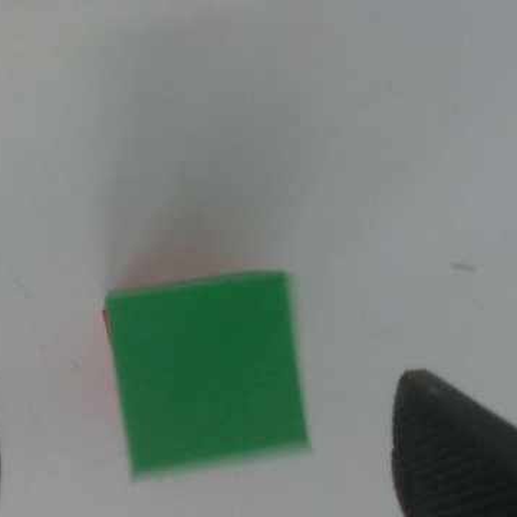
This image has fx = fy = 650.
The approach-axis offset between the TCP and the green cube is 5.0cm.
